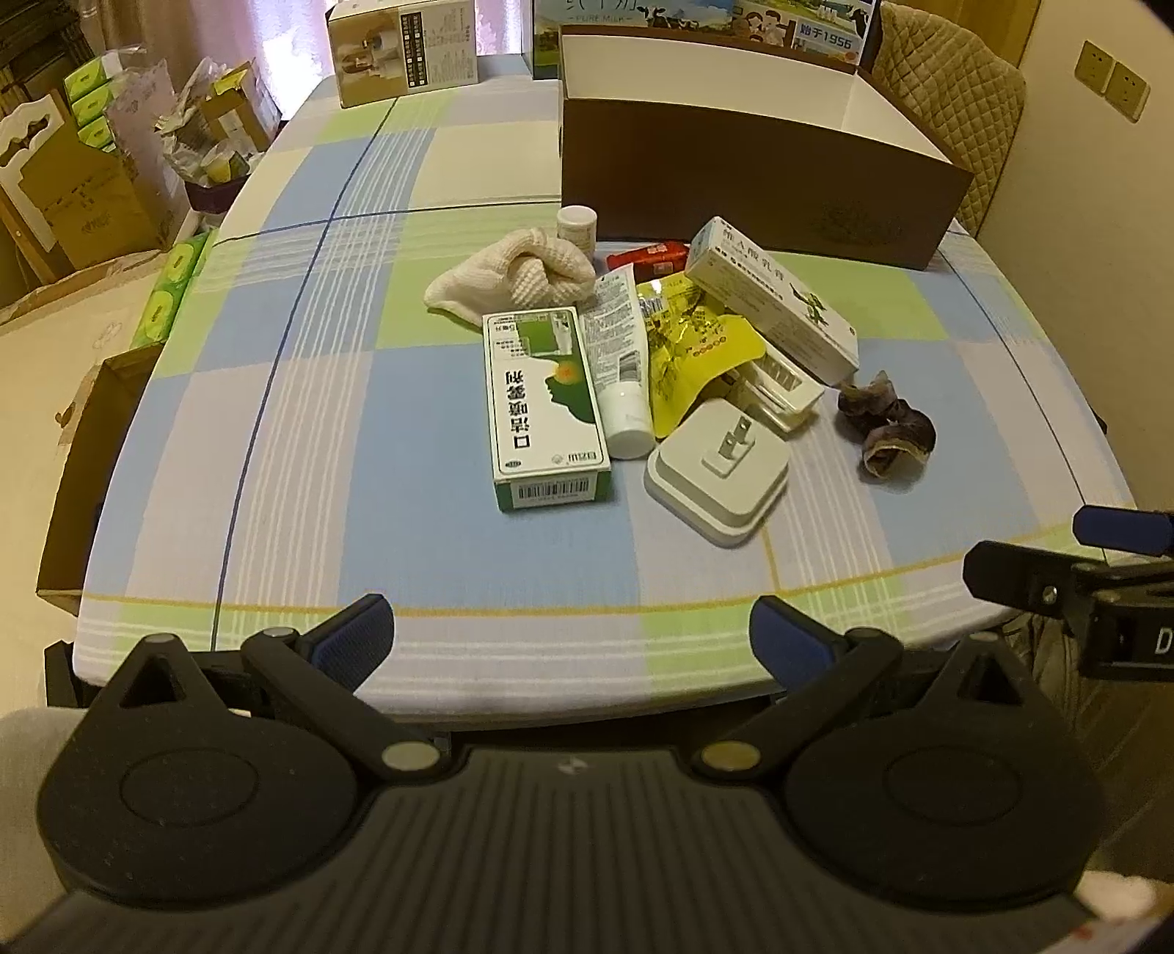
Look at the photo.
Would tapping the smaller box @ (242, 114) from the right move it closer to the middle of the image? Return JSON.
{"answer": "no"}

Suppose the smaller box @ (242, 114) moved straight down the image without any sideways drift. Would it end up in the right half of the frame? Return JSON.
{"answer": "no"}

